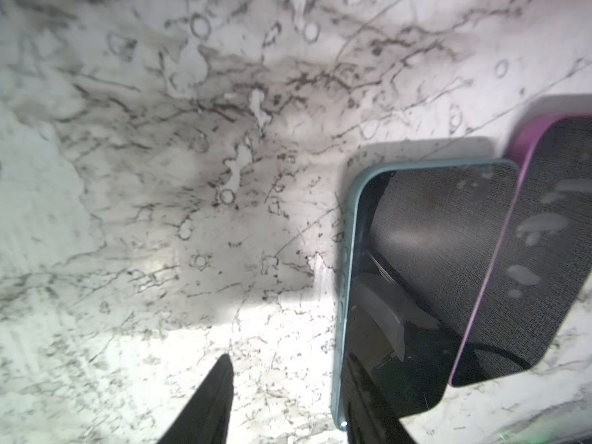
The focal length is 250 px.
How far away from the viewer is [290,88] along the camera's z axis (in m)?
0.08

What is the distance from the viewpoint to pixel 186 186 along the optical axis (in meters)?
0.09

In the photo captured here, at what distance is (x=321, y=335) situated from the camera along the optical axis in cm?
12.5

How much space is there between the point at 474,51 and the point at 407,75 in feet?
0.09

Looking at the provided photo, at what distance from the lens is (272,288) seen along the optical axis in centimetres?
10.8

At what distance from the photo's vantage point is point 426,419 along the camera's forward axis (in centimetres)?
17.6

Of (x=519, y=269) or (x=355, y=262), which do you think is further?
(x=519, y=269)

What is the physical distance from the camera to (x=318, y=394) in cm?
14.0

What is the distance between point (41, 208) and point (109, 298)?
0.120ft

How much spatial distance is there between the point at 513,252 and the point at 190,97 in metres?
0.15

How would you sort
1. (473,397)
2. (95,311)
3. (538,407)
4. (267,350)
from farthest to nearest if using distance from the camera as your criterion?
(538,407) > (473,397) > (267,350) > (95,311)

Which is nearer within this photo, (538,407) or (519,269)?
(519,269)

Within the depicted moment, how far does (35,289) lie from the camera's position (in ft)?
0.28

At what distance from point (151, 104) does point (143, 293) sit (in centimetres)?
6.5

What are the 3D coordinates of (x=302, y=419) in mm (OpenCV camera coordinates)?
(4, 109, 144)

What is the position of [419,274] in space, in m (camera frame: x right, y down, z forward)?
(0.055, 0.022, 0.113)

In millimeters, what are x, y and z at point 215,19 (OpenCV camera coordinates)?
(-23, -54, 71)

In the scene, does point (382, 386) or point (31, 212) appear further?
point (382, 386)

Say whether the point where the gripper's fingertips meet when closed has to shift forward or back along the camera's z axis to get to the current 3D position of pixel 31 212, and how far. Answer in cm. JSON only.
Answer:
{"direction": "back", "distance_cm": 1.7}

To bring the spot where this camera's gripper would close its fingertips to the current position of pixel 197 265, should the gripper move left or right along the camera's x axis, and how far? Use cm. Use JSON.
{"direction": "left", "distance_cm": 3.4}

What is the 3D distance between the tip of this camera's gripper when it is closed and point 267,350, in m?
0.03

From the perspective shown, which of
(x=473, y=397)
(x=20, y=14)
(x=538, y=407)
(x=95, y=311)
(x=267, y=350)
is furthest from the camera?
(x=538, y=407)

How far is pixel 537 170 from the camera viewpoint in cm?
10.5

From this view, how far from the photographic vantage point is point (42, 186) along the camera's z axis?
0.07 metres

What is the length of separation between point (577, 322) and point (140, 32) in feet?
0.92

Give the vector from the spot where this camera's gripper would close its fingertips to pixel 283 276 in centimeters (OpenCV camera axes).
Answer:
(-0.1, -3.1, 1.4)

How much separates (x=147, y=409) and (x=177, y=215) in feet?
0.31
